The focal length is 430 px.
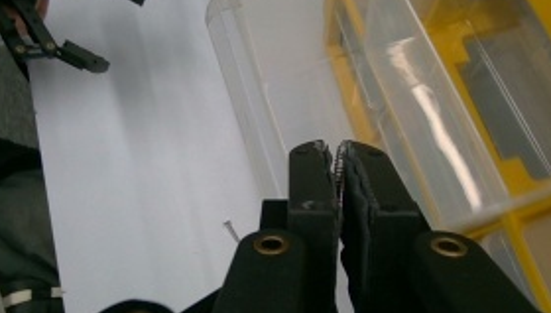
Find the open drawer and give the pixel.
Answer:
(288, 56)

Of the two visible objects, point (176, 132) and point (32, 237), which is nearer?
point (176, 132)

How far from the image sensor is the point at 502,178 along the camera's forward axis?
0.220 m

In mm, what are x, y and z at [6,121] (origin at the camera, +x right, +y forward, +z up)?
(-747, 1211, 100)

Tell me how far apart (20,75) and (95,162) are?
99.1 cm

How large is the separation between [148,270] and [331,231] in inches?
15.16

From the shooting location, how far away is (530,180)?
217 mm

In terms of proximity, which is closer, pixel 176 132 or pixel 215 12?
pixel 215 12

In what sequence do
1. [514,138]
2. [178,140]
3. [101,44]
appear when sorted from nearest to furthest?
1. [514,138]
2. [178,140]
3. [101,44]

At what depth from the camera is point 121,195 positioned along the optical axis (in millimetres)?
450

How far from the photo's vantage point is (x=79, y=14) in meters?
0.527

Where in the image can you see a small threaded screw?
[337, 170]

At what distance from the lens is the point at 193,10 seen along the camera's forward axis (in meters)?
0.524

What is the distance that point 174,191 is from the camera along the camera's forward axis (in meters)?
0.450

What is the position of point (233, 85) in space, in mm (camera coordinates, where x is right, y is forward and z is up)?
(-16, 162, 27)

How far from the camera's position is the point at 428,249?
0.223 feet

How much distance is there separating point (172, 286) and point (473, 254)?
1.284 feet

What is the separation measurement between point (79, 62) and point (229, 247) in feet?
0.717

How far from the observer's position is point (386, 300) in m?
0.077
